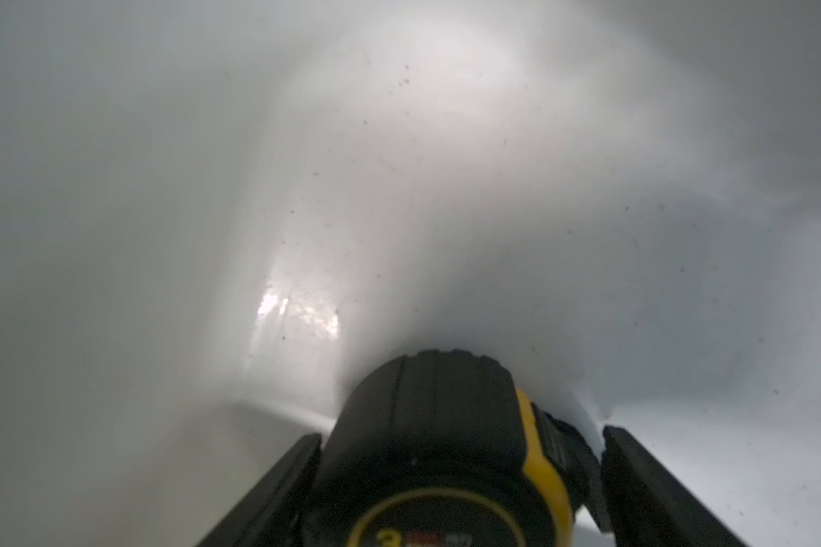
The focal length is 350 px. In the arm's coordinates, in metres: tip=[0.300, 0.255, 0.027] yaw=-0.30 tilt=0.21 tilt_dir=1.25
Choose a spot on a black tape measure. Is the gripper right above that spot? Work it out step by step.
Black tape measure: pixel (451, 467)
Going straight down, the gripper lands at: (453, 442)
Gap right in the image ≈ -0.001 m
Gap up in the image ≈ 0.016 m (measured parallel to the ground, though from here the point appears below the landing spot)
Image right, in the arm's axes = (cos(yaw), sin(yaw)) = (cos(-0.30), sin(-0.30)) = (0.955, -0.296)
Image up, in the arm's axes = (-sin(yaw), cos(yaw)) = (0.296, 0.955)
Move = gap right × image right + gap up × image up = -0.001 × (0.955, -0.296) + 0.016 × (0.296, 0.955) = (0.004, 0.016) m
Goal = tip + move = (0.300, 0.255) + (0.004, 0.016) = (0.304, 0.271) m
Distance to move = √(0.004² + 0.016²) = 0.016 m
Lined up (within 0.02 m)? 0.016 < 0.02, so yes
